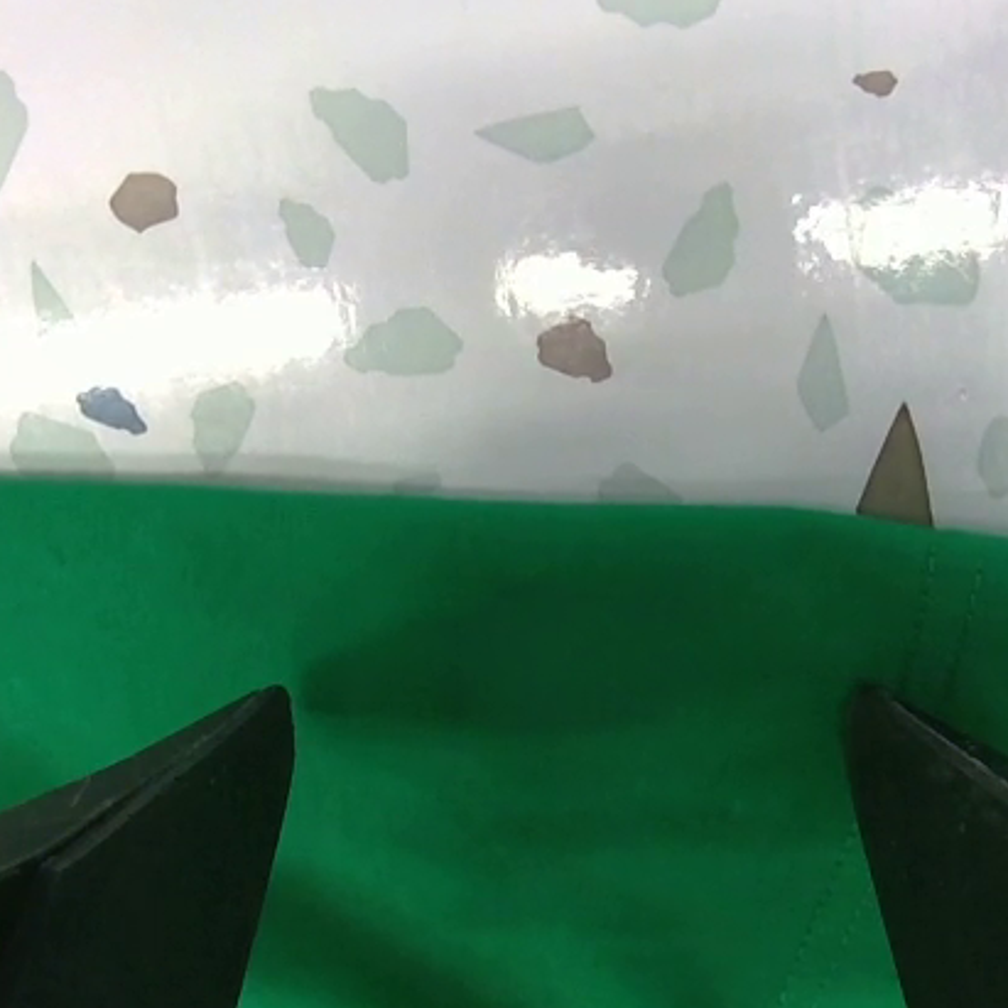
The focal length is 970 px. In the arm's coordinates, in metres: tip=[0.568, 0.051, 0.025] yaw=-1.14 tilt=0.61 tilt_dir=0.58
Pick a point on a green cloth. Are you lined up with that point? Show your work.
Green cloth: pixel (575, 933)
Spot straight below the gripper: (571, 702)
Gap right in the picture: about 0.000 m
Gap up in the picture: about -0.045 m
Picture right, in the arm's axes = (cos(yaw), sin(yaw)) = (cos(-1.14), sin(-1.14)) = (0.418, -0.909)
Picture up, in the arm's axes = (-sin(yaw), cos(yaw)) = (0.909, 0.418)
Move = gap right * picture right + gap up * picture up = 0.000 * (0.418, -0.909) + (-0.045) * (0.909, 0.418) = (-0.041, -0.019) m
Goal = tip + move = (0.568, 0.051) + (-0.041, -0.019) = (0.527, 0.032) m
Distance to move = sqrt((-0.041)^2 + (-0.019)^2) = 0.045 m
Lined up (within 0.02 m)? 0.045 >= 0.02, so no
